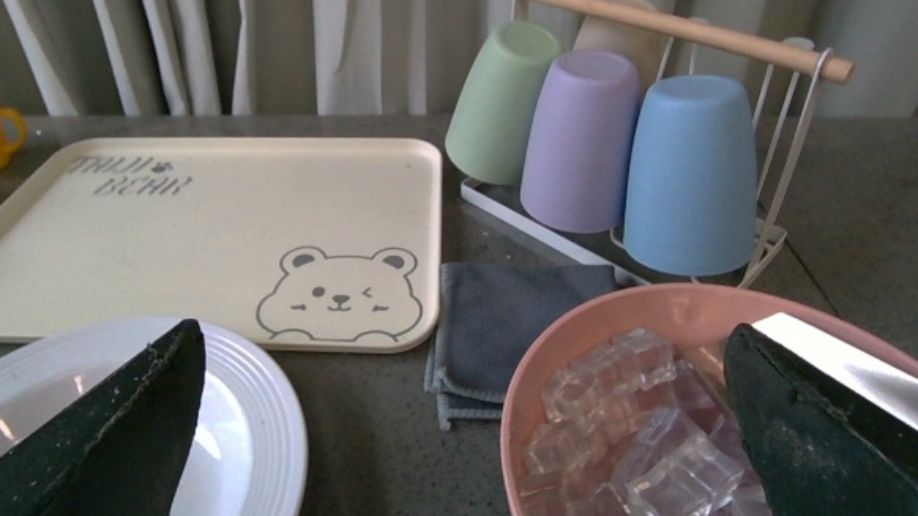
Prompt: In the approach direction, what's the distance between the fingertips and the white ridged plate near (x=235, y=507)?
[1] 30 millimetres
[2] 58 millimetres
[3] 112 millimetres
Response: [3] 112 millimetres

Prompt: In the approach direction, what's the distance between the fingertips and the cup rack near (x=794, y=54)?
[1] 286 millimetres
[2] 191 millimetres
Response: [1] 286 millimetres

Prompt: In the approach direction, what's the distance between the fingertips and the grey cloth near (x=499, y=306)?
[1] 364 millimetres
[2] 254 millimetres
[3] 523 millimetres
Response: [2] 254 millimetres

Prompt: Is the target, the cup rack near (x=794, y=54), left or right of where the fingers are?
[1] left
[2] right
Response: [2] right

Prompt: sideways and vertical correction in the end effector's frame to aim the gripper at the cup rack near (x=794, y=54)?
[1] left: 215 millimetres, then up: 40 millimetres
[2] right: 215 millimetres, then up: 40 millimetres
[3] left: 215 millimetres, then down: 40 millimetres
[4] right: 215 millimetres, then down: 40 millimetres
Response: [4] right: 215 millimetres, then down: 40 millimetres

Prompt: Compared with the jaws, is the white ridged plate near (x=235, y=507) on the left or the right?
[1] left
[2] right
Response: [1] left

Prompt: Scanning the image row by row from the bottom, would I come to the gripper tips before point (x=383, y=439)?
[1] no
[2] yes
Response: [1] no

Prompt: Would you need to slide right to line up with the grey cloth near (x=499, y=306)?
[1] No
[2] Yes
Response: [2] Yes

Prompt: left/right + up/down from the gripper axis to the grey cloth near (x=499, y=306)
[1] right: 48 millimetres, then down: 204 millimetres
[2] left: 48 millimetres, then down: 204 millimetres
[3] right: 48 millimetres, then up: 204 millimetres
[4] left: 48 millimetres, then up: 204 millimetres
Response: [1] right: 48 millimetres, then down: 204 millimetres

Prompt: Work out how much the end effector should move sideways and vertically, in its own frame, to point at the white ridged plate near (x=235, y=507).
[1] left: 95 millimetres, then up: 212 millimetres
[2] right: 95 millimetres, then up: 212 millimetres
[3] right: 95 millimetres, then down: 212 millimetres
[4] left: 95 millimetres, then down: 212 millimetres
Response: [4] left: 95 millimetres, then down: 212 millimetres

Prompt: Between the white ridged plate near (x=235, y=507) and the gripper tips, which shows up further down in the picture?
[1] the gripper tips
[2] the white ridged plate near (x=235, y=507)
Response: [2] the white ridged plate near (x=235, y=507)

